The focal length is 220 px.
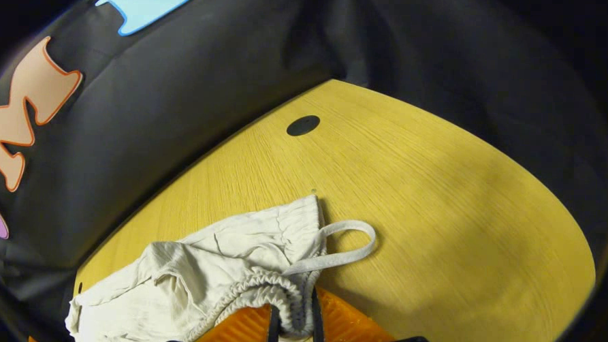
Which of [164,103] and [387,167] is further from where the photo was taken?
[164,103]

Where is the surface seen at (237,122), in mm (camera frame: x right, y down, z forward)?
(-121, -106, 386)

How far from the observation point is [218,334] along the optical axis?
0.065 meters

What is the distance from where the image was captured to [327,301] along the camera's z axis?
0.342 ft

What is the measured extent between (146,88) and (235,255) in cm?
31.3

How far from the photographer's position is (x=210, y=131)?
1.206 ft

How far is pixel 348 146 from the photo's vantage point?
0.236 m

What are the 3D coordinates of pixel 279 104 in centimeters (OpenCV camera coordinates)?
(-4.6, -14.9, 40.8)

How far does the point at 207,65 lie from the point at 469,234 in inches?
15.81

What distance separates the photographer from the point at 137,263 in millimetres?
212

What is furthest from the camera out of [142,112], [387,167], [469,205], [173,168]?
[173,168]

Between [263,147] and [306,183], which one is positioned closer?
[306,183]

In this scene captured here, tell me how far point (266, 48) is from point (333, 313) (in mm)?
405

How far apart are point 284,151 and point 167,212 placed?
0.770 ft

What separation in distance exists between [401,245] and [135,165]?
0.426 metres

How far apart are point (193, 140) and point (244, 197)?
0.196 meters

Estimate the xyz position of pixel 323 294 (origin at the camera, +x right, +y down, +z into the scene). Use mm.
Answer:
(13, 85, 113)

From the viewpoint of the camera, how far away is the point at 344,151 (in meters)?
0.233

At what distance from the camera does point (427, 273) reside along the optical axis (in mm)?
113

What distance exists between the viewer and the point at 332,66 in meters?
0.404

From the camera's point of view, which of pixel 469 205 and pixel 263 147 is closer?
pixel 469 205

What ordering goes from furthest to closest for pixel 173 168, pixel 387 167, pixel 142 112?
pixel 173 168 > pixel 142 112 > pixel 387 167

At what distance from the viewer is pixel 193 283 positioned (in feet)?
0.491
